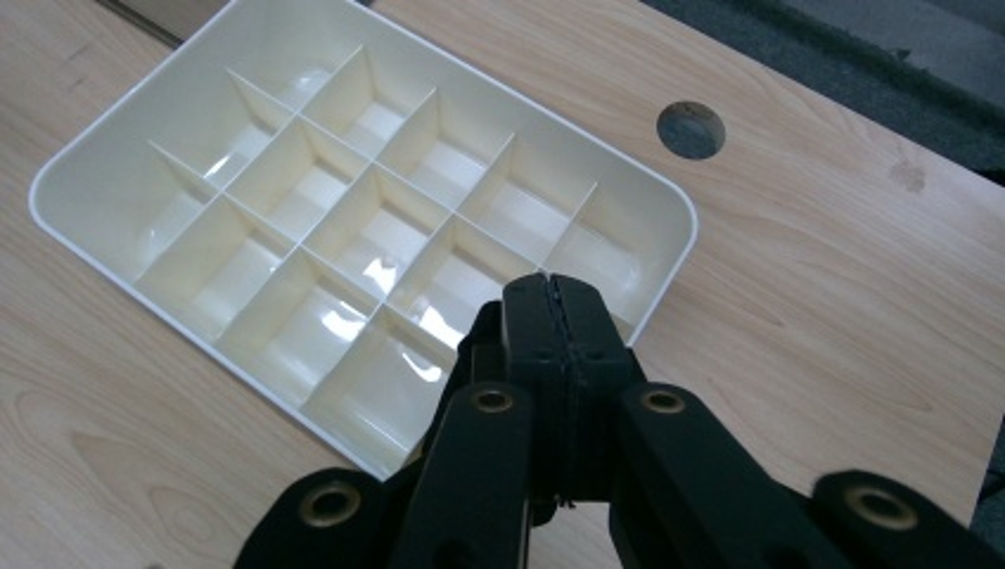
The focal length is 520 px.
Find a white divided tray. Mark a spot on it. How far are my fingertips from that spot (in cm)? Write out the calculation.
Where the fingertips would meet: pixel (541, 323), depth ~ 11.2 cm
White divided tray: pixel (316, 190), depth ~ 34.2 cm
Forward = object depth - fingertip depth = 34.2 - 11.2 = 23.0 cm
Right of the fingertips ~ -13.1 cm
Down from the fingertips ~ -7.1 cm
Total distance = sqrt(forward**2 + right**2 + down**2) = sqrt(23.0**2 + (-13.1)**2 + (-7.1)**2) = 27.4 cm
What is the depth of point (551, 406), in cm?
8.3
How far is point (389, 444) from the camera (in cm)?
29.0
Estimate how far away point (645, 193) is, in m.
0.281
